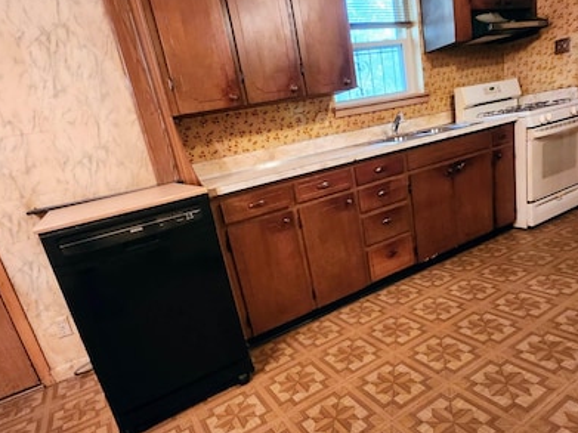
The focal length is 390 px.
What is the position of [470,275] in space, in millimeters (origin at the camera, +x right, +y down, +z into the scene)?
(1211, 403, 2504)

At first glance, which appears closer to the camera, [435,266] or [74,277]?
[74,277]

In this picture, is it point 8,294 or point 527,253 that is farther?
point 527,253

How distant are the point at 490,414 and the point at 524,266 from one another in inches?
56.0

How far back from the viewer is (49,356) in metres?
2.18

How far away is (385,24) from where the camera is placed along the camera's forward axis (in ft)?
10.4

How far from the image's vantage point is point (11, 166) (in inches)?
79.9

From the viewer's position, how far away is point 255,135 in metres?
2.63

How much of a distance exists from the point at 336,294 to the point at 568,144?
7.87 ft

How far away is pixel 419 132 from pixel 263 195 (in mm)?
1717

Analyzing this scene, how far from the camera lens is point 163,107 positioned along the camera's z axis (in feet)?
7.03

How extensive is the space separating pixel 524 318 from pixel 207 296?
1604 mm

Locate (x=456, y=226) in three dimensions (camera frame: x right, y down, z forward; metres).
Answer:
(1.24, 0.09, 2.83)

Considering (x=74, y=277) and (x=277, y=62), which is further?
(x=277, y=62)

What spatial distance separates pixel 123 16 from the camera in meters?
2.11

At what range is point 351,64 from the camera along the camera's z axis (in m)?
2.63

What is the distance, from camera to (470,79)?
3.62 metres

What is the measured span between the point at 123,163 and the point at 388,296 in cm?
178

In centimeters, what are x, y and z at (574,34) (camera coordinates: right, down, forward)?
(237, -148, 330)

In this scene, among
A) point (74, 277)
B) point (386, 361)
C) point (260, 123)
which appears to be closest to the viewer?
point (74, 277)

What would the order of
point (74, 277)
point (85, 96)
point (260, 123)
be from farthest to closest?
point (260, 123) → point (85, 96) → point (74, 277)

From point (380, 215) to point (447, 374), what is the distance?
43.7 inches

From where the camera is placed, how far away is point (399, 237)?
2573 mm
